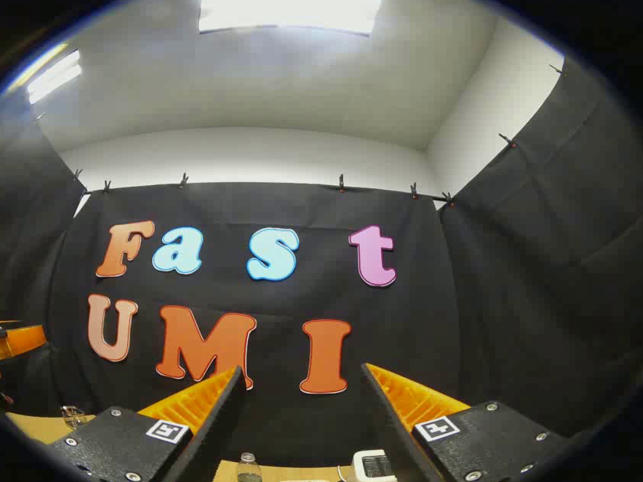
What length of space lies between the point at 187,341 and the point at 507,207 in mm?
1360

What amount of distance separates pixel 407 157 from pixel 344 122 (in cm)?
99.9

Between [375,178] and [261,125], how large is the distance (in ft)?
4.65

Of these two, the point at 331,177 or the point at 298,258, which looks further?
the point at 331,177

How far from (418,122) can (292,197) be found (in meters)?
2.45

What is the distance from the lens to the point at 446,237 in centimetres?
116.3

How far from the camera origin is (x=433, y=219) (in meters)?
1.17

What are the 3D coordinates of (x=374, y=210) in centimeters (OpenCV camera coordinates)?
(25.0, -16.2, 112.7)

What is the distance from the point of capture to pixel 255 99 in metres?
2.02

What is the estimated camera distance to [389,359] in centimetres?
77.6

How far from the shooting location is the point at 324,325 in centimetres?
80.8

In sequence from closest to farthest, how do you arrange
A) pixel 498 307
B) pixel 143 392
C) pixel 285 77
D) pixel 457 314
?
pixel 143 392 < pixel 498 307 < pixel 457 314 < pixel 285 77

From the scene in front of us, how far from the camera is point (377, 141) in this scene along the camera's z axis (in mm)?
2910

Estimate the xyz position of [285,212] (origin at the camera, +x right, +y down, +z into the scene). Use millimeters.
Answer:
(-152, -143, 1051)

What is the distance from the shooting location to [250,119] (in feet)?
7.46

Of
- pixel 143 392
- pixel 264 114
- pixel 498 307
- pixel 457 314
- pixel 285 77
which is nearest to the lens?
pixel 143 392

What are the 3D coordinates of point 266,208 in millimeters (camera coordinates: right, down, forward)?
(-238, -163, 1039)

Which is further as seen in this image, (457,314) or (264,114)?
(264,114)

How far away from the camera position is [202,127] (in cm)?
218.7

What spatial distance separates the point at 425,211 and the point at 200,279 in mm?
1105

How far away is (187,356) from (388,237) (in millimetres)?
965

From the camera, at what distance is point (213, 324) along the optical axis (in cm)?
73.3

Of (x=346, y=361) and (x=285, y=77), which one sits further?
(x=285, y=77)
